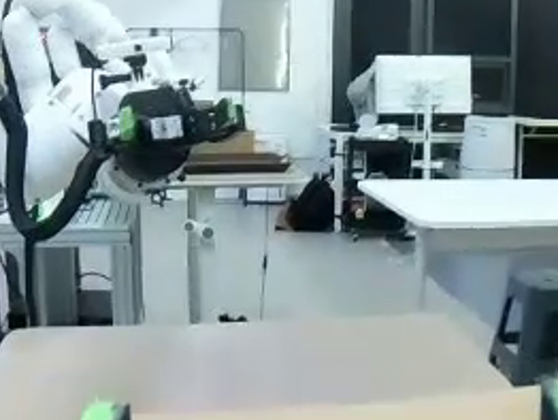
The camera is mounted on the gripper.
Q1. depth from camera for pixel <228, 47>
Give it in m. Format: JSON
A1. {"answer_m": 5.38}

Q2. Can you estimate how far pixel <512, 207> is from pixel <37, 372>? Give it in m. Format: JSON
A2. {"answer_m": 1.36}

Q3. depth from camera for pixel <363, 56>
Give it in m. Format: JSON
A3. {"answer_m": 5.64}

Q4. Please tell me the depth of pixel <37, 372> as seen from the camera. Give it in m. Format: JSON
A4. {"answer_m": 0.84}

Q5. what depth is pixel <192, 391> at
Give it in m. Format: JSON
A5. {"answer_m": 0.81}

